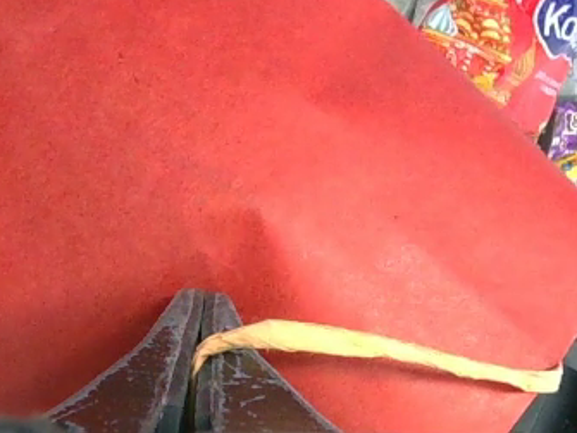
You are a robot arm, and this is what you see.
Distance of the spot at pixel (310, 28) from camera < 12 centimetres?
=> No.
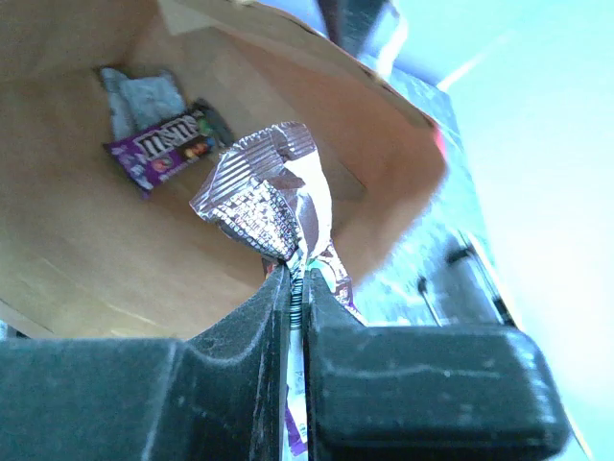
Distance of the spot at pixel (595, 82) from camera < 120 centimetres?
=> Yes.
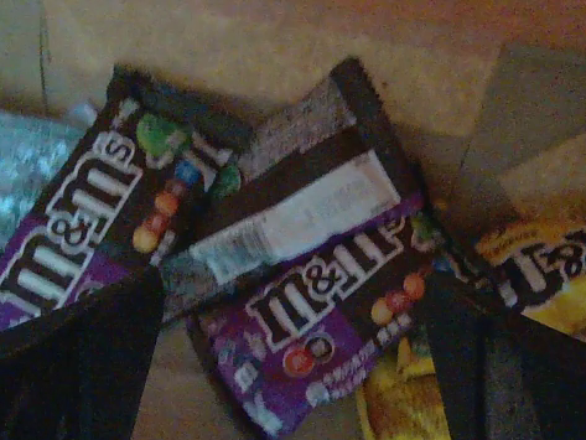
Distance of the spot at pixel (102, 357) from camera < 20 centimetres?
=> Yes.
